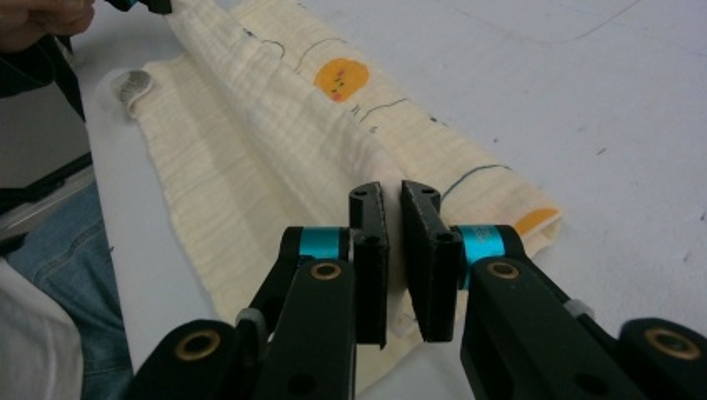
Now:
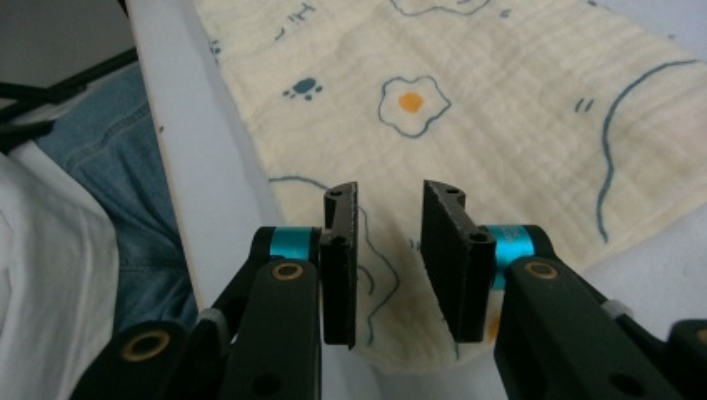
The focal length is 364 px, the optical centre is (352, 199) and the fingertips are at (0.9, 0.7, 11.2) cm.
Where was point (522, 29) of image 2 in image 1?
[384, 141]
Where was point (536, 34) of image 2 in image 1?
[393, 145]
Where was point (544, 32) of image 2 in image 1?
[399, 144]
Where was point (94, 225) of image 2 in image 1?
[59, 334]
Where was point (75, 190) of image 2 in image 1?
[43, 302]
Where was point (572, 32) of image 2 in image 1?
[418, 143]
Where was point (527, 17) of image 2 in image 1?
[388, 132]
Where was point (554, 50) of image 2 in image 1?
[405, 158]
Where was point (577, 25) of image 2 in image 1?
[421, 138]
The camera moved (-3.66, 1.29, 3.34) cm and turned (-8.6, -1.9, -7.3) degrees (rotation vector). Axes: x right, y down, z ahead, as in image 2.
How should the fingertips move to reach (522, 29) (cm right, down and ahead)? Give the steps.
Match in image 1: (384, 141)
Lens distortion: small
Without the rotation = (384, 141) rotated by (8.6, 1.9, 7.3) degrees = (409, 89)
Parallax in x = 409 - 522 = -113 px
Pixels from centre = 409 - 352 = 57 px
Depth = (focal length * move right - pixels from centre * move ahead) / parallax = (364 * (-3.66) - 57 * 3.34) / (-113) = (-1332.24 - 190.38) / (-113) = -1522.62 / (-113) = 13.5 cm
Right of the camera = (x - centre x) * depth / focal length = (522 - 352) * 13.5 / 364 = 6.3 cm
Down from the camera = (y - centre y) * depth / focal length = (29 - 199) * 13.5 / 364 = -6.3 cm
From the fingertips = (right, down, depth) - fingertips = (6.3, -6.3, 13.5) - (0.9, 0.7, 11.2) = (5.4, -7.0, 2.3) cm
Would the fingertips close on that exact spot? no
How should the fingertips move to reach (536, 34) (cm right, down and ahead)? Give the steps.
Match in image 1: (393, 145)
Lens distortion: small
Without the rotation = (393, 145) rotated by (8.6, 1.9, 7.3) degrees = (417, 94)
Parallax in x = 417 - 536 = -119 px
Pixels from centre = 417 - 352 = 65 px
Depth = (focal length * move right - pixels from centre * move ahead) / parallax = (364 * (-3.66) - 65 * 3.34) / (-119) = (-1332.24 - 217.1) / (-119) = -1549.34 / (-119) = 13.0 cm
Right of the camera = (x - centre x) * depth / focal length = (536 - 352) * 13.0 / 364 = 6.6 cm
Down from the camera = (y - centre y) * depth / focal length = (34 - 199) * 13.0 / 364 = -5.9 cm
From the fingertips = (right, down, depth) - fingertips = (6.6, -5.9, 13.0) - (0.9, 0.7, 11.2) = (5.7, -6.6, 1.8) cm
Would the fingertips close on that exact spot? no
